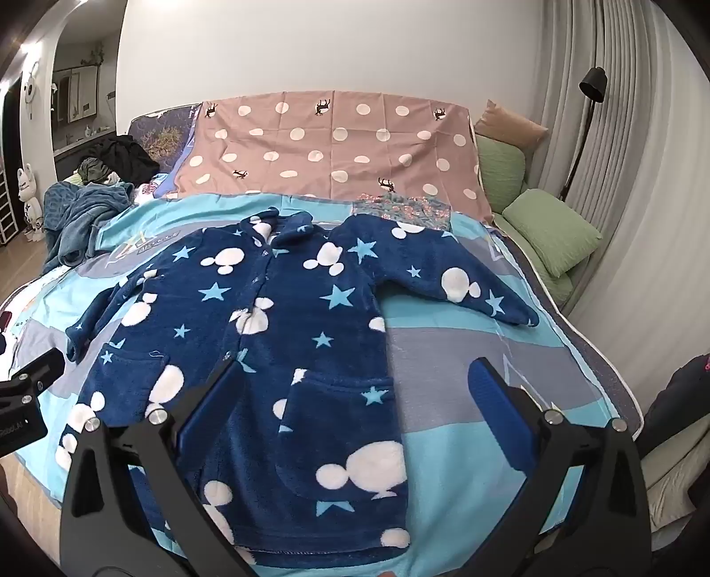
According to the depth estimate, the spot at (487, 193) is 46 inches from the camera.
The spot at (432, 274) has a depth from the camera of 16 inches.
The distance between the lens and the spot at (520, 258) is 30 inches.
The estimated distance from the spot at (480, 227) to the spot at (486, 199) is 15 inches.
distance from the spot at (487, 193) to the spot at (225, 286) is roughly 48 inches
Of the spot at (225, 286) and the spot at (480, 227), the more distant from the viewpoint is the spot at (480, 227).
